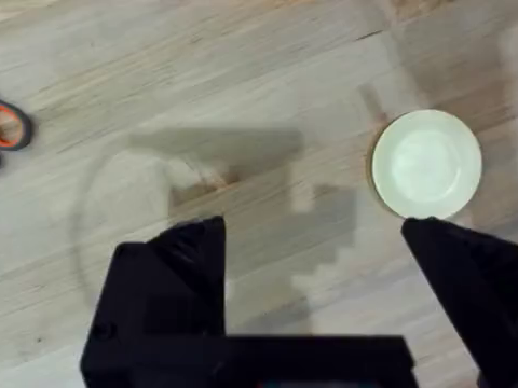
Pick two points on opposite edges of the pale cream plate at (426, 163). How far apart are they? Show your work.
True size ~ 11.8 cm
Edges: (369, 163), (481, 163)
Size in the image = 481 - 369 = 112 px
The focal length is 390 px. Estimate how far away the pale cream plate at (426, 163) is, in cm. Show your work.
Depth = focal length * true size / size in the image = 390 * 11.8 / 112 = 41.1 cm
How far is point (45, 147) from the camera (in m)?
0.390
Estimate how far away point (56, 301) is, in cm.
39.8
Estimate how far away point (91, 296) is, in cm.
39.9
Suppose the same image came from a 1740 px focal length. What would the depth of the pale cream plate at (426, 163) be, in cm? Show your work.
Depth = focal length * true size / size in the image = 1740 * 11.8 / 112 = 183.3 cm
